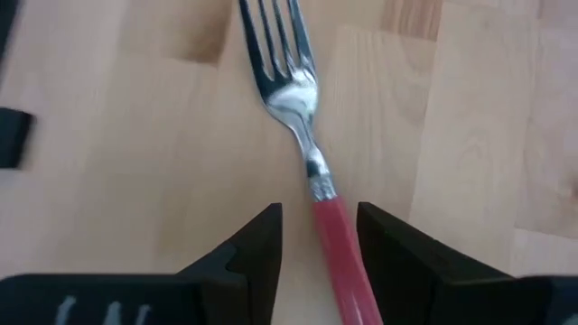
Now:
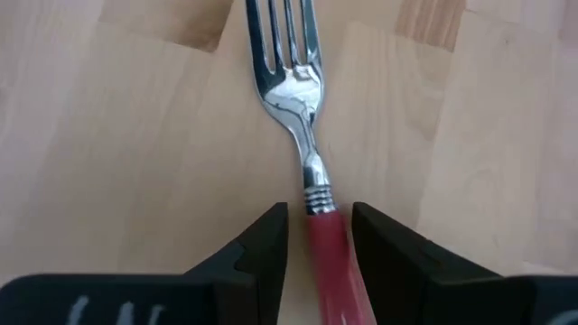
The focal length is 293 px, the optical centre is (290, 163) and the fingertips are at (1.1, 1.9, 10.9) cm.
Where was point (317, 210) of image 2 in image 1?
[320, 196]
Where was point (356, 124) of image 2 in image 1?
[351, 117]
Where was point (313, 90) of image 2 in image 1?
[310, 91]
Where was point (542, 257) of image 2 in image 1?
[529, 223]
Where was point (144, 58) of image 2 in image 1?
[158, 75]
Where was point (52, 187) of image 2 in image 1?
[92, 192]
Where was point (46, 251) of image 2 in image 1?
[92, 247]
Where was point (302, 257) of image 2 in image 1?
[310, 240]
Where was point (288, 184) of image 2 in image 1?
[293, 177]
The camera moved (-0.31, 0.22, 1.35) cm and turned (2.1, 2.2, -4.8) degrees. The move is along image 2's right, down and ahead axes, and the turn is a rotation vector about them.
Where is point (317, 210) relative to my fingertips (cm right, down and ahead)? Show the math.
Match in image 1: (320, 196)
Lens distortion: small, but the point shifts too little to triangulate reliably
Depth by eye ≈ 10.2 cm
Right of the camera = (x - centre x) · depth / focal length = (317 - 290) · 10.2 / 293 = 0.9 cm
Down from the camera = (y - centre y) · depth / focal length = (210 - 163) · 10.2 / 293 = 1.6 cm
Offset = (right, down, depth) - fingertips = (0.9, 1.6, 10.2) - (1.1, 1.9, 10.9) = (-0.2, -0.3, -0.7) cm
Is that point where the fingertips would close? yes
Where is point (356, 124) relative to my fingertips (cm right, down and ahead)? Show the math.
Match in image 1: (351, 117)
Lens distortion: small
With the camera's turn undone = (351, 117) rotated by (-2.1, -2.2, 4.8) degrees = (342, 133)
Parallax in x = 342 - 356 = -14 px
Pixels from centre = 342 - 290 = 52 px
Depth = (focal length · move right - pixels from centre · move ahead) / parallax = (293 · (-0.31) - 52 · 1.35) / (-14) = (-90.83 - 70.2) / (-14) = -161.03 / (-14) = 11.5 cm
Right of the camera = (x - centre x) · depth / focal length = (356 - 290) · 11.5 / 293 = 2.6 cm
Down from the camera = (y - centre y) · depth / focal length = (124 - 163) · 11.5 / 293 = -1.5 cm
Offset = (right, down, depth) - fingertips = (2.6, -1.5, 11.5) - (1.1, 1.9, 10.9) = (1.5, -3.4, 0.6) cm
Is that point where the fingertips would close? no
